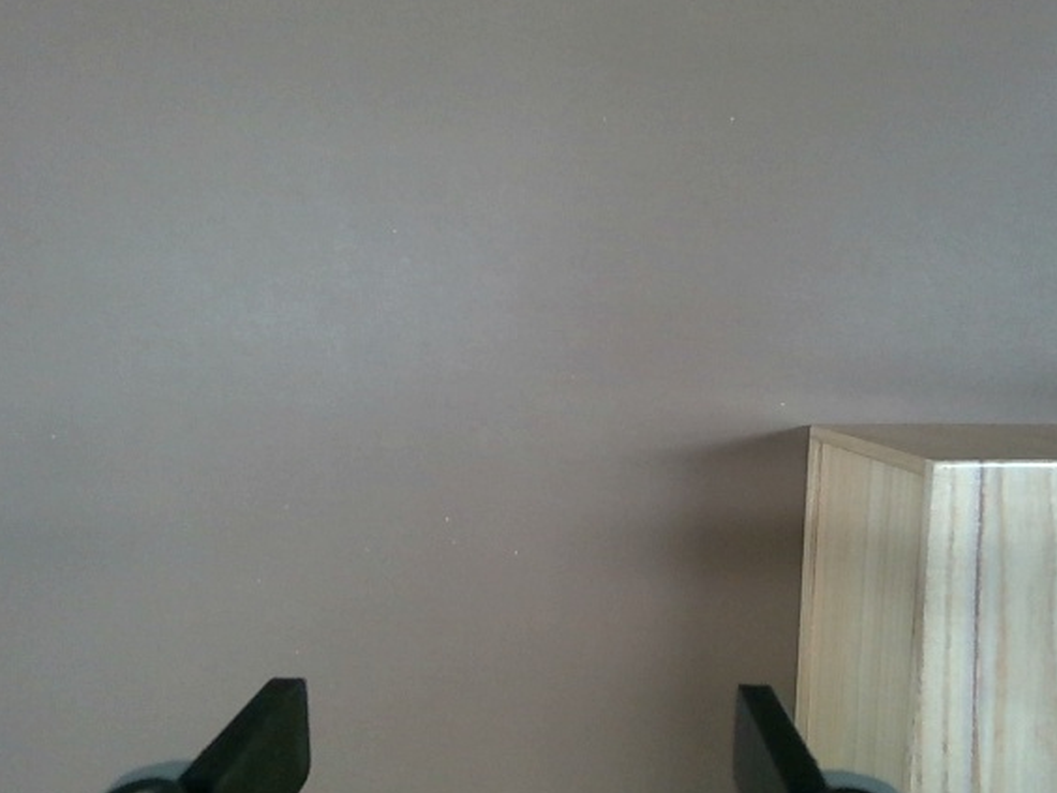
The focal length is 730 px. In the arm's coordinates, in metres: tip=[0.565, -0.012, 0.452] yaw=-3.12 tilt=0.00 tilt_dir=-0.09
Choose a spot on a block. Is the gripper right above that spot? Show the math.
Block: pixel (981, 612)
Going straight down, the gripper lands at: (559, 478)
Gap right in the picture ≈ 0.246 m
Gap up in the picture ≈ -0.057 m
Picture right, in the arm's axes = (cos(yaw), sin(yaw)) = (cos(-3.12), sin(-3.12)) = (-1.000, -0.022)
Picture up, in the arm's axes = (-sin(yaw), cos(yaw)) = (0.022, -1.000)
Move = gap right × picture right + gap up × picture up = 0.246 × (-1.000, -0.022) + (-0.057) × (0.022, -1.000) = (-0.247, 0.052) m
New position = tip + move = (0.565, -0.012) + (-0.247, 0.052) = (0.318, 0.040) m
Distance to move = √((-0.247)² + 0.052²) = 0.252 m
Lined up (within 0.02 m)? 0.252 ≥ 0.02, so no
